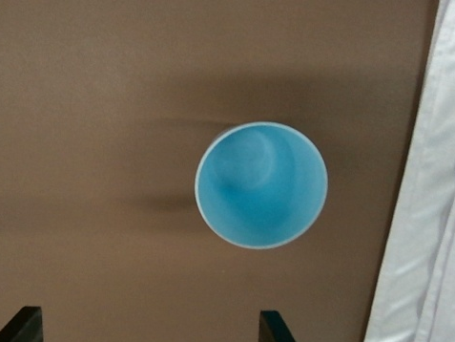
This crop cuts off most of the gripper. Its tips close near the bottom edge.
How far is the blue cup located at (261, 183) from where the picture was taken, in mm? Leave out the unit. 298
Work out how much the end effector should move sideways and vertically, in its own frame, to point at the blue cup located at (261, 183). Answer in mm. 80 right, 53 up
